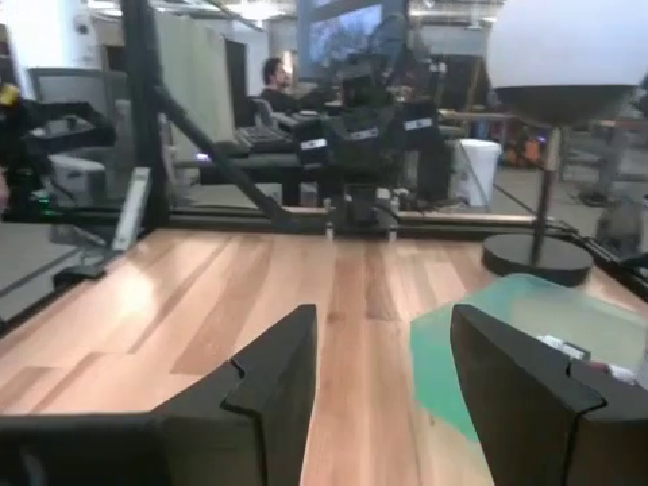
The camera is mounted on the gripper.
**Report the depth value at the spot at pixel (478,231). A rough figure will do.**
Approx. 30 inches.

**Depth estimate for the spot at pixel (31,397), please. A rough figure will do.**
Approx. 14 inches.

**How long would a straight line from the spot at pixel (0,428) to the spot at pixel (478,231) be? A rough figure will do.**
Approx. 31 inches.

